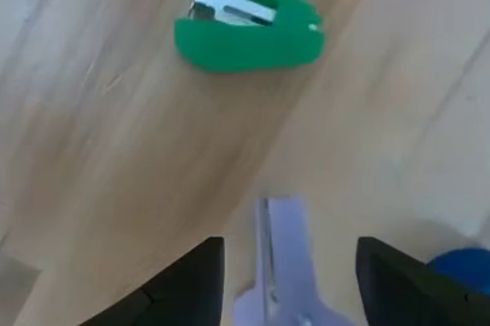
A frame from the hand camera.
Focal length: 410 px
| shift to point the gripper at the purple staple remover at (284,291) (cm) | left 0.2; down 1.1 |
